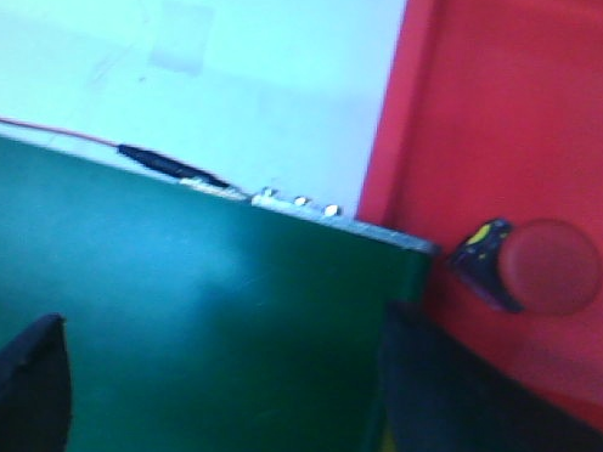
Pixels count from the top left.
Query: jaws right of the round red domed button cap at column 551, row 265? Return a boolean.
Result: false
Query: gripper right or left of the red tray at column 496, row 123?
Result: left
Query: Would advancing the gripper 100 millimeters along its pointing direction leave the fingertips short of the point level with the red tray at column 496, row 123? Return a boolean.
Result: true
